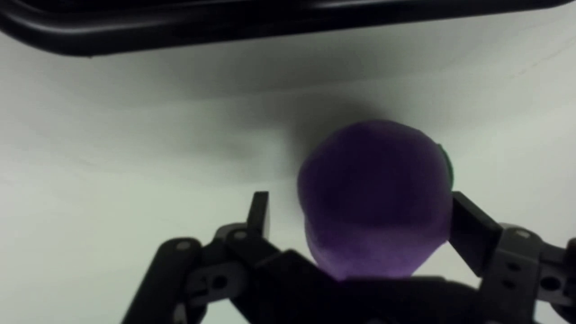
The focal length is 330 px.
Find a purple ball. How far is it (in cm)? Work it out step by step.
Pixel: (375, 190)
Edges: (300, 202), (451, 196)
Size in the image = √((451 - 300)² + (202 - 196)²) = 151 px
True size ≈ 5.9 cm
Depth = focal length × true size / size in the image = 330 × 5.9 / 151 = 12.9 cm
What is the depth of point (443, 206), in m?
0.125
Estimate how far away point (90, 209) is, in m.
0.180
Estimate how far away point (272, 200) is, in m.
0.194
